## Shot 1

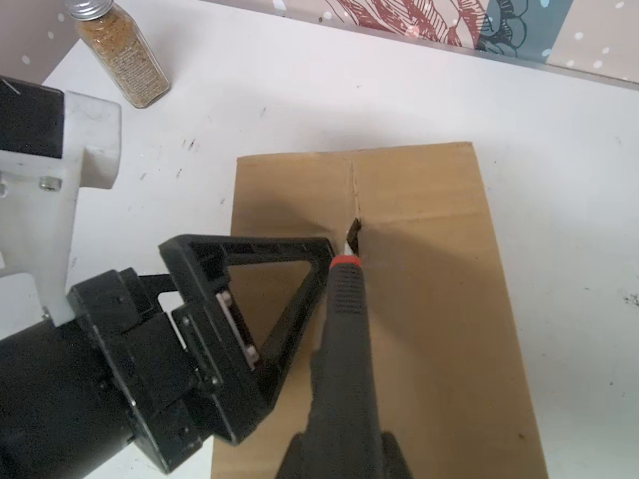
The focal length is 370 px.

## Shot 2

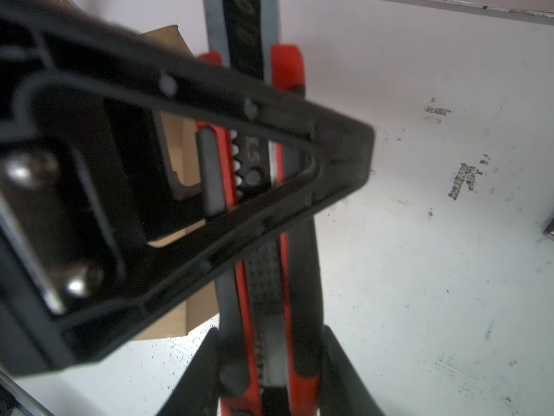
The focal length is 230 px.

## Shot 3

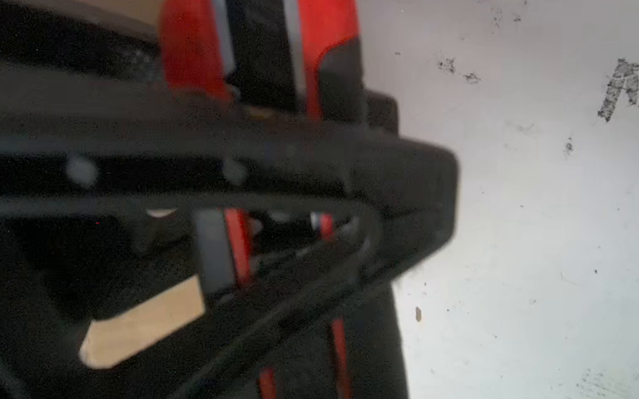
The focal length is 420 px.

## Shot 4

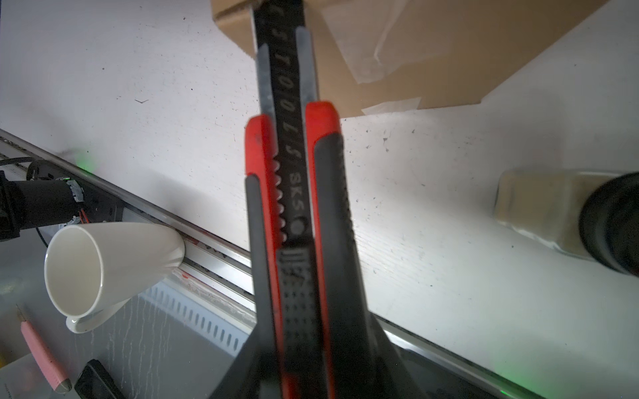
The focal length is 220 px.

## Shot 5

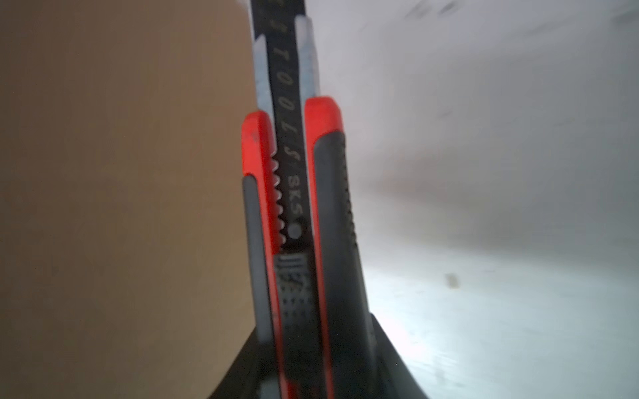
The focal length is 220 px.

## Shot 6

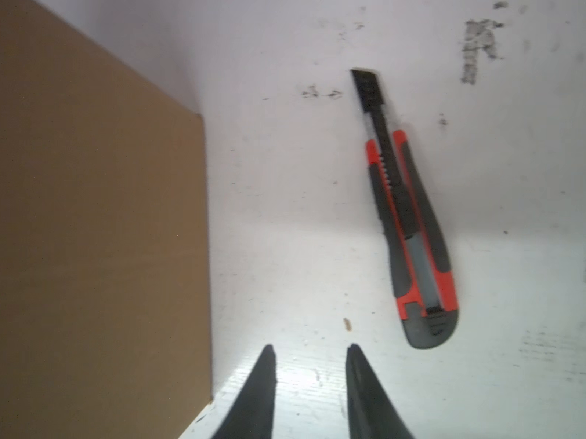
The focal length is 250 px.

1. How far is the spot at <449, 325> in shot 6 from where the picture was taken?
15.7 centimeters
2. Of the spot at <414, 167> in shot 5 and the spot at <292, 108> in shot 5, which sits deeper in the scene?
the spot at <414, 167> in shot 5
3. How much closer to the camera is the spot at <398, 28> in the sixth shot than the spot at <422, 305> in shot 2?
9.5 centimeters
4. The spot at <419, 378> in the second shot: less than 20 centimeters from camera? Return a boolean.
false
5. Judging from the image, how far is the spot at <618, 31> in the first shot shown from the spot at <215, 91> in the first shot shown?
47.0 centimeters
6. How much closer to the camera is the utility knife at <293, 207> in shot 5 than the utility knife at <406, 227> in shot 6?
10.0 centimeters
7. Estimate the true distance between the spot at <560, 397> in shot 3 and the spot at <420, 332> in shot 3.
10.4 centimeters
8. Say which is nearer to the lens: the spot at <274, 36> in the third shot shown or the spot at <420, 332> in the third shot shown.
the spot at <274, 36> in the third shot shown
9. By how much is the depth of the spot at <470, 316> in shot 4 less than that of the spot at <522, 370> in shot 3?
8.9 centimeters
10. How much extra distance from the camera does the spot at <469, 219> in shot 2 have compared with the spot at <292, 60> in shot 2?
22.1 centimeters
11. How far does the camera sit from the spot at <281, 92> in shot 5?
6.5 centimeters
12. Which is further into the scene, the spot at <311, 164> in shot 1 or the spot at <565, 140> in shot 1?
the spot at <565, 140> in shot 1
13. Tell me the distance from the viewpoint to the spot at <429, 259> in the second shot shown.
28.6 centimeters
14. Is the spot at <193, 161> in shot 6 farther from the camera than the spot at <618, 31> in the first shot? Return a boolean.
false
